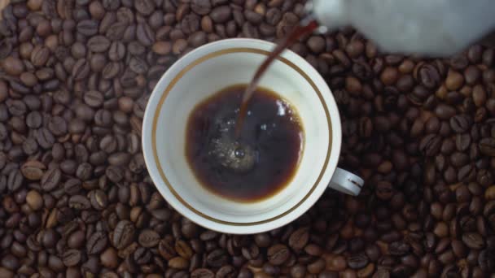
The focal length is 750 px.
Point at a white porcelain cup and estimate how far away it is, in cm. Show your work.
Pixel: (209, 82)
Edge pixels: (147, 105), (362, 181)
Apparent size = √((362 - 147)² + (181 - 105)²) = 228 px
Actual size ≈ 10.0 cm
Distance = focal length · actual size / apparent size = 750 · 10.0 / 228 = 32.9 cm
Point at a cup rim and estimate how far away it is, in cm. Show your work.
Pixel: (241, 225)
Edge pixels: (142, 141), (340, 139)
Apparent size = √((340 - 142)² + (141 - 139)²) = 198 px
Actual size ≈ 8.5 cm
Distance = focal length · actual size / apparent size = 750 · 8.5 / 198 = 32.2 cm
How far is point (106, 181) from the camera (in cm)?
37.6
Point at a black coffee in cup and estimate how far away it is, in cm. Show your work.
Pixel: (246, 149)
Edge pixels: (186, 142), (302, 146)
Apparent size = √((302 - 186)² + (146 - 142)²) = 116 px
Actual size ≈ 5.4 cm
Distance = focal length · actual size / apparent size = 750 · 5.4 / 116 = 34.9 cm
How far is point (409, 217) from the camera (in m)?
0.377
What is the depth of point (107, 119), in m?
0.380
